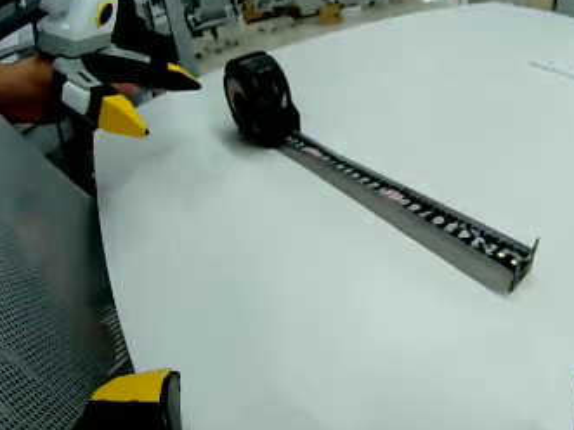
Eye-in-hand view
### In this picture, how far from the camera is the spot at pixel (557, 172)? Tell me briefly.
The z-distance from the camera to the spot at pixel (557, 172) is 21.3 cm.

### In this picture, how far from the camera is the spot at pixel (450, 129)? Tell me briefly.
The z-distance from the camera to the spot at pixel (450, 129) is 28.9 cm.

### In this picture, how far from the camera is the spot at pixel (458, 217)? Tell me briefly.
The z-distance from the camera to the spot at pixel (458, 217) is 20.1 cm.

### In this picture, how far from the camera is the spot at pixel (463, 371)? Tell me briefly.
The z-distance from the camera to the spot at pixel (463, 371) is 13.7 cm.

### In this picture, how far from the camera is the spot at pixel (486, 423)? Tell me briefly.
The z-distance from the camera to the spot at pixel (486, 423) is 11.6 cm.

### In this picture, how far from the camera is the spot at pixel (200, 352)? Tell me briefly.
The z-distance from the camera to the spot at pixel (200, 352) is 18.2 cm.

